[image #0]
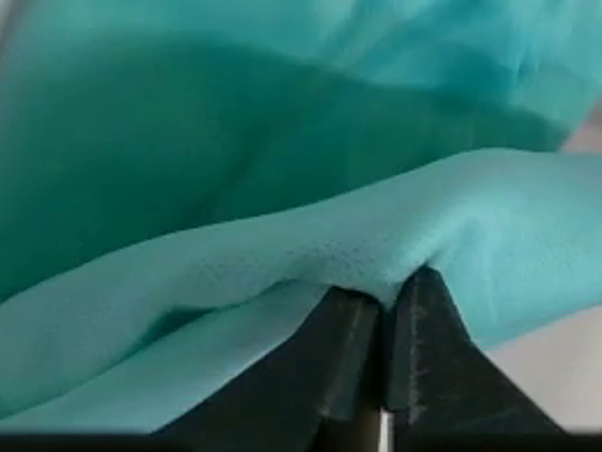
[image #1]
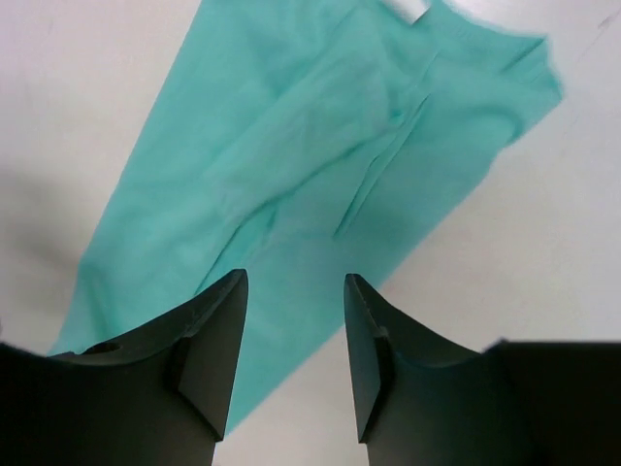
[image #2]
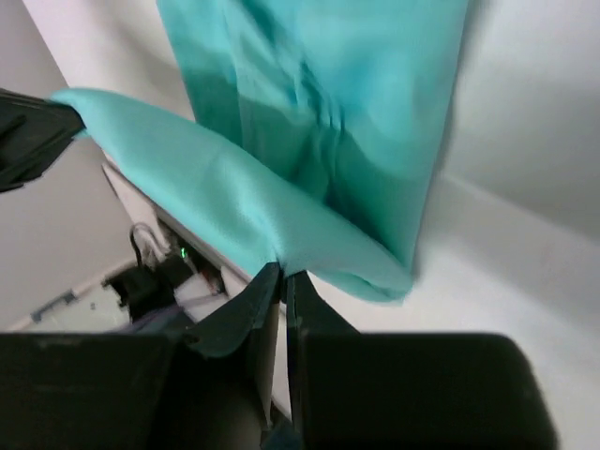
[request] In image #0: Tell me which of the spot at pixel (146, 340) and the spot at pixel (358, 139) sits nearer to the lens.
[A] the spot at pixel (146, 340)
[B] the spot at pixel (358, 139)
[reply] A
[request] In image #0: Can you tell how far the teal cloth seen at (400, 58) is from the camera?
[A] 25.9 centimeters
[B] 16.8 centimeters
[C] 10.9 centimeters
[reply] A
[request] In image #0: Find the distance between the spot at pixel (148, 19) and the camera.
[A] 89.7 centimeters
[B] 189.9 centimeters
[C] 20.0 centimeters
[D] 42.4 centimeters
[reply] C
